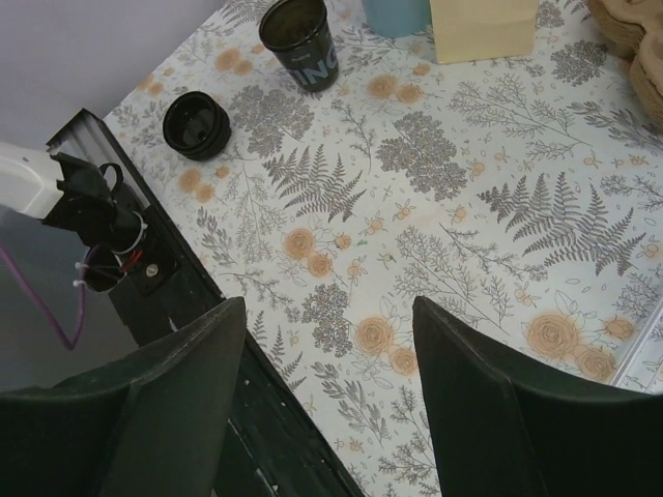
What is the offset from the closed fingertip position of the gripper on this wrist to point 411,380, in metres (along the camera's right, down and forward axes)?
(0.082, 0.109, 0.259)

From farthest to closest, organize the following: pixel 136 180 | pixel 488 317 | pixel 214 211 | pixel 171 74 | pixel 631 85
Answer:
1. pixel 171 74
2. pixel 136 180
3. pixel 214 211
4. pixel 631 85
5. pixel 488 317

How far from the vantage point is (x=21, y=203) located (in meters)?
0.415

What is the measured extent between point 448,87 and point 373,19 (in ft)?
0.491

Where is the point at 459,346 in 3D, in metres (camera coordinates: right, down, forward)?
(0.030, 0.022, 0.095)

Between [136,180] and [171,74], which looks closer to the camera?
[136,180]

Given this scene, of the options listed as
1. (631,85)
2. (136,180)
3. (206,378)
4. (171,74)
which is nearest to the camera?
(206,378)

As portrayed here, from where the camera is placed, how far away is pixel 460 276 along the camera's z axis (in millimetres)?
426

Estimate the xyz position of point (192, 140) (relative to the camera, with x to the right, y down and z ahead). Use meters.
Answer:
(-0.201, -0.162, 0.583)

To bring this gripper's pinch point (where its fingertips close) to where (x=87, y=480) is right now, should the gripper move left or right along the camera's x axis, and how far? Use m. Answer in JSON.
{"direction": "left", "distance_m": 0.035}

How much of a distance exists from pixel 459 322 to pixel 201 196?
525 millimetres

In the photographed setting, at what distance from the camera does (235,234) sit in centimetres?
53.8

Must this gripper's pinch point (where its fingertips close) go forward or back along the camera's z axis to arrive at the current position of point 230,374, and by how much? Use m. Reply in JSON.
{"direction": "back", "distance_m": 0.021}

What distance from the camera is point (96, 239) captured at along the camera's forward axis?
51.2cm

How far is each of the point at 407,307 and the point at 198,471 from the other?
0.354 m

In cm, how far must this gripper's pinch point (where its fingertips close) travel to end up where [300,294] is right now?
33.3

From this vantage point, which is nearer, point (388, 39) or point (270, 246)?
point (270, 246)

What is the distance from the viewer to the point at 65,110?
2.339 ft

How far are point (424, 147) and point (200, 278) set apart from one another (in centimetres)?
32.9

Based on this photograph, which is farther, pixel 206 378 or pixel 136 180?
pixel 136 180

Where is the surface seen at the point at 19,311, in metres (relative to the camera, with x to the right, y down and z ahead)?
(-0.487, 0.090, 0.626)

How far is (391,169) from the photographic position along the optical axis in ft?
1.620

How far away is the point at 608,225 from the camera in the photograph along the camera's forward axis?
395mm

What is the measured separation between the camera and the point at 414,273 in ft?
1.452

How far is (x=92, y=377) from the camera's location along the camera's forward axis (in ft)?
0.252

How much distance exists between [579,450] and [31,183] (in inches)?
19.77

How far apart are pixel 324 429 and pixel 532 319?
23.5 centimetres
